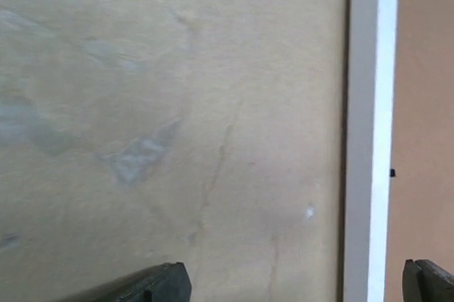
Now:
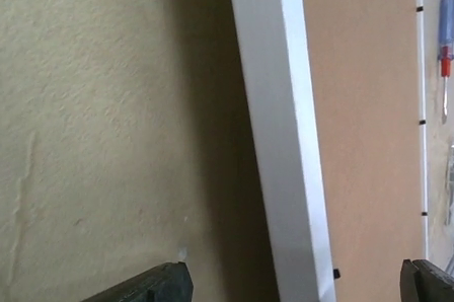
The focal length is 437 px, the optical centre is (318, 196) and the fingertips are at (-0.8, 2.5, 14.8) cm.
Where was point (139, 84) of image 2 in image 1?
[305, 78]
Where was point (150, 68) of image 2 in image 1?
[313, 68]
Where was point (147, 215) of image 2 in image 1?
[292, 173]
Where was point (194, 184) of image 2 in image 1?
[327, 161]
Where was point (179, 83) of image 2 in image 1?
[331, 83]
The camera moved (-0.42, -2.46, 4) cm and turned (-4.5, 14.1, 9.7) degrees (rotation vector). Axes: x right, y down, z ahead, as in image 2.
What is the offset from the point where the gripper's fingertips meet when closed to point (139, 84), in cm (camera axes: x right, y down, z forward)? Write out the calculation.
In image 1: (305, 78)
Lens distortion: small
Corrected for the turn = (305, 78) rotated by (4.5, -14.1, -9.7) degrees = (168, 48)
Shift in y = 48 - 84 = -36 px
Pixels from centre = 48 - 196 = -148 px
Depth = (focal length × move down - pixels from centre × move ahead) / shift = (437 × (-2.46) - (-148) × 4) / (-36) = (-1075.02 - (-592)) / (-36) = -483.02 / (-36) = 13.4 cm
Right of the camera = (x - centre x) × depth / focal length = (139 - 318) × 13.4 / 437 = -5.5 cm
Down from the camera = (y - centre y) × depth / focal length = (84 - 196) × 13.4 / 437 = -3.4 cm
From the fingertips = (right, down, depth) - fingertips = (-5.5, -3.4, 13.4) - (-0.8, 2.5, 14.8) = (-4.7, -5.9, -1.4) cm
If I closed now, would that point be between the fingertips? no
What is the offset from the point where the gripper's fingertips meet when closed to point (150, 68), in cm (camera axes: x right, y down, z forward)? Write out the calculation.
In image 1: (313, 68)
Lens distortion: small
Corrected for the turn = (313, 68) rotated by (4.5, -14.1, -9.7) degrees = (175, 36)
Shift in y = 36 - 68 = -32 px
Pixels from centre = 36 - 196 = -160 px
Depth = (focal length × move down - pixels from centre × move ahead) / shift = (437 × (-2.46) - (-160) × 4) / (-32) = (-1075.02 - (-640)) / (-32) = -435.02 / (-32) = 13.6 cm
Right of the camera = (x - centre x) × depth / focal length = (150 - 318) × 13.6 / 437 = -5.2 cm
Down from the camera = (y - centre y) × depth / focal length = (68 - 196) × 13.6 / 437 = -4.0 cm
From the fingertips = (right, down, depth) - fingertips = (-5.2, -4.0, 13.6) - (-0.8, 2.5, 14.8) = (-4.4, -6.5, -1.2) cm
If I closed now, would that point be between the fingertips? no
